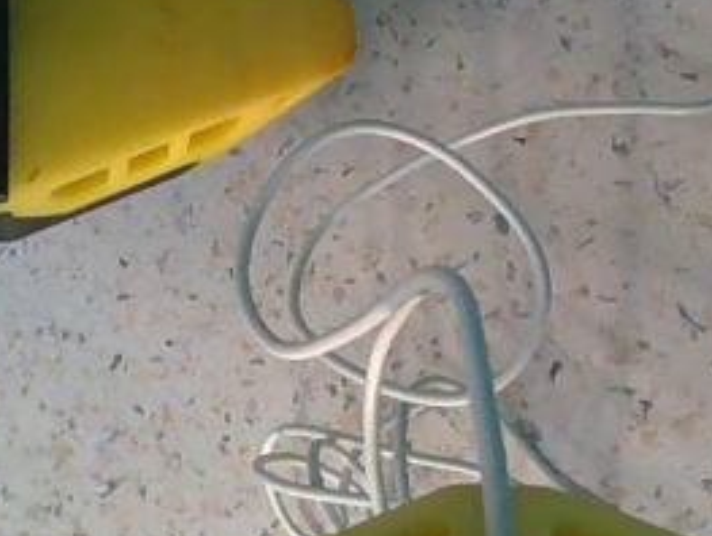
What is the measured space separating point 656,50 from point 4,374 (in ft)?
0.553

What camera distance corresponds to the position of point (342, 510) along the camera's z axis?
210 millimetres

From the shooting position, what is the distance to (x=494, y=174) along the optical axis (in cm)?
20.2

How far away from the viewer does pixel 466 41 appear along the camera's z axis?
208 mm

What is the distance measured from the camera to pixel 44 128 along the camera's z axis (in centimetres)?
16.9

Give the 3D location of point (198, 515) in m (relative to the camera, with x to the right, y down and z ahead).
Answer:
(-0.031, 0.050, 0.227)

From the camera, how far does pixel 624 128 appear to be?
0.189 m

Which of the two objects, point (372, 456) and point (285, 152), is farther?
point (285, 152)

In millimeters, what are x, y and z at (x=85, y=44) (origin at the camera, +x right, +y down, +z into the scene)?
(-43, -36, 174)

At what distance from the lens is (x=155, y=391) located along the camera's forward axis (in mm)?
238

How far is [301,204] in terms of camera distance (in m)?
0.224

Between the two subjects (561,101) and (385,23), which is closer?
(561,101)

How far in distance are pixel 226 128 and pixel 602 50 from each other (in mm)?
71

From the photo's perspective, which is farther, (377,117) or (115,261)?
(115,261)

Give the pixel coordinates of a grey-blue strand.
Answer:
(480,396)

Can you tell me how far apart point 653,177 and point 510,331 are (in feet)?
0.127

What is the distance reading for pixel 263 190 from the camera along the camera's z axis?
23.0 centimetres

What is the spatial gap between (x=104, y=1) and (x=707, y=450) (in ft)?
0.408
